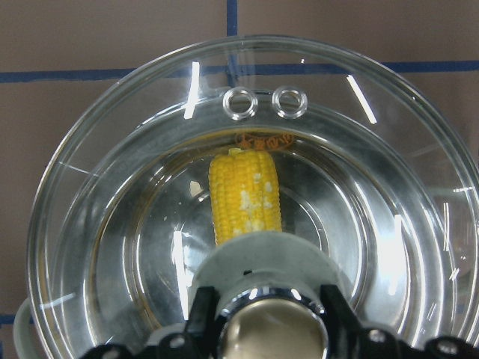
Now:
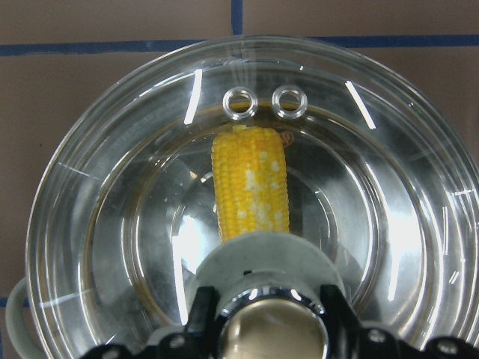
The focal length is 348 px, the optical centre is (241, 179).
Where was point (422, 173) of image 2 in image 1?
[401, 192]
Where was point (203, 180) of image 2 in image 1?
[200, 199]
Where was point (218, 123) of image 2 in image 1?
[215, 146]
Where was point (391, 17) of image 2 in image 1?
[376, 45]
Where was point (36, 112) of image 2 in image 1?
[41, 135]
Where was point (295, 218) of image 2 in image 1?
hidden
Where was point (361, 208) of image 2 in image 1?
[350, 224]
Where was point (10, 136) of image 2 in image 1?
[16, 158]
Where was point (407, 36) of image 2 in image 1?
[392, 62]
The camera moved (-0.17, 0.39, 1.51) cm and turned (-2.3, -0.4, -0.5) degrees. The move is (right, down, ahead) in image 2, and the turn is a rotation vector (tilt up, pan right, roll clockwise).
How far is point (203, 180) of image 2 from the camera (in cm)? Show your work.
In image 1: (200, 199)
Lens distortion: small
With the camera's turn undone = (200, 199) rotated by (2.3, 0.4, 0.5) degrees = (202, 185)
Disparity in y = 185 - 180 = 5 px, too small to triangulate
Estimated depth ≈ 28.1 cm
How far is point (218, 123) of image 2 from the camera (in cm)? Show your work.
In image 1: (215, 146)
Lens distortion: small
With the camera's turn undone = (215, 146) rotated by (2.3, 0.4, 0.5) degrees = (218, 132)
Disparity in y = 132 - 123 = 9 px, too small to triangulate
Estimated depth ≈ 22.5 cm
